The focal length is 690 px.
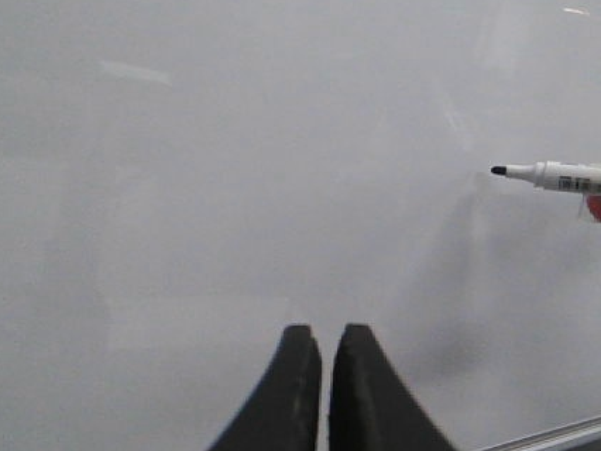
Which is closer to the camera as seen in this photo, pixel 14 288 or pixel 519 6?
pixel 14 288

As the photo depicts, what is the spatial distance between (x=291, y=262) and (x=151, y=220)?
0.073m

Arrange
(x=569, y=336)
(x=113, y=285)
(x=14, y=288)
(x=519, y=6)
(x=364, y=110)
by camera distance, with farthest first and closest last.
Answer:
(x=569, y=336) → (x=519, y=6) → (x=364, y=110) → (x=113, y=285) → (x=14, y=288)

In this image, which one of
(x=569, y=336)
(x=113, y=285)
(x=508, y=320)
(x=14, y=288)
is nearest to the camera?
(x=14, y=288)

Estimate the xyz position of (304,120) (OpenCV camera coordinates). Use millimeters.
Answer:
(1, -44, 289)

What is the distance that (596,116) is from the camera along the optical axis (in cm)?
40.3

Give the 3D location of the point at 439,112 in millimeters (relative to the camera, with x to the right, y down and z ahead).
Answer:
(67, -55, 331)

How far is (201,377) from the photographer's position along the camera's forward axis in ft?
1.014

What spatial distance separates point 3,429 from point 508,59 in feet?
0.906

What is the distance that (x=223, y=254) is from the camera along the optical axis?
292 mm

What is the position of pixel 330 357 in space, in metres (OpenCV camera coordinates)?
(0.004, 0.019, 0.103)

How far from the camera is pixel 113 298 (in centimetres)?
27.1

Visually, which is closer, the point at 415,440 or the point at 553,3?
the point at 415,440

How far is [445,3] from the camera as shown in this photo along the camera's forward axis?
0.307 m

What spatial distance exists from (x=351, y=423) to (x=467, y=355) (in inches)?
13.75

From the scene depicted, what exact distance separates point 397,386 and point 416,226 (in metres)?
0.263

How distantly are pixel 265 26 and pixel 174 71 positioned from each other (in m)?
0.040

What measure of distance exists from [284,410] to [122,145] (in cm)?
18.2

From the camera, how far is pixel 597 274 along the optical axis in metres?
0.472

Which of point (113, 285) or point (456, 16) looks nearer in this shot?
point (113, 285)

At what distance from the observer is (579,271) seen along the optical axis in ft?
1.496

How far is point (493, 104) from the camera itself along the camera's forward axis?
13.77 inches

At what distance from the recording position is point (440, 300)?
38.6cm
